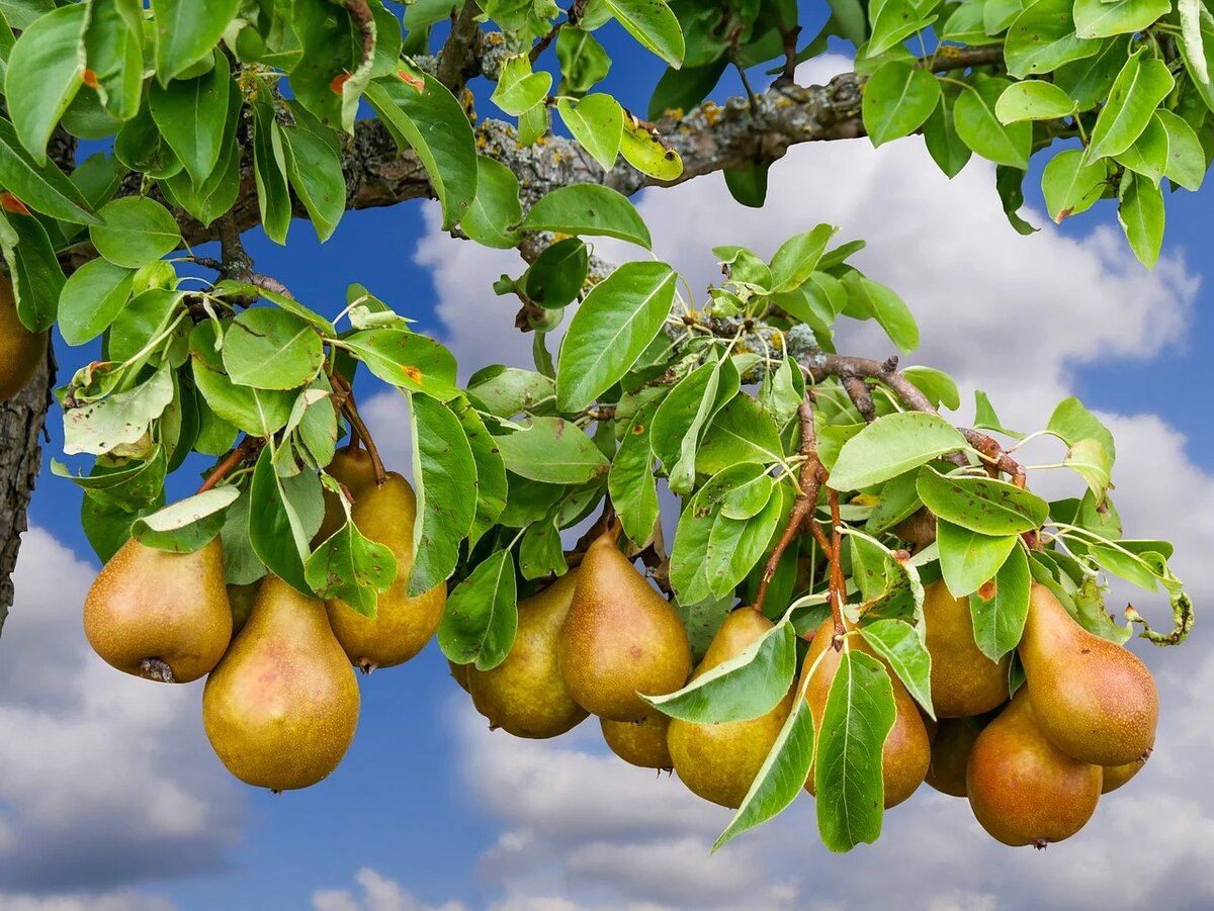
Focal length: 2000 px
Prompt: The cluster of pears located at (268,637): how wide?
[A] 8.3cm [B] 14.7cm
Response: B

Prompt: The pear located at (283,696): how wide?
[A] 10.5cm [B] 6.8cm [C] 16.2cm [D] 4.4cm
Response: B

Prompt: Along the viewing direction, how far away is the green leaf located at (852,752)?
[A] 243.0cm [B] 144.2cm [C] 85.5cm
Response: C

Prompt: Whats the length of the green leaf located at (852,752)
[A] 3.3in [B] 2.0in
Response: A

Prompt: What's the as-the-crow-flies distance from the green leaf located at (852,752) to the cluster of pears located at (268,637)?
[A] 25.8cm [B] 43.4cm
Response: A

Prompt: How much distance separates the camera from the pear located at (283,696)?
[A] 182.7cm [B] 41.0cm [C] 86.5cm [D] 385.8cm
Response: C

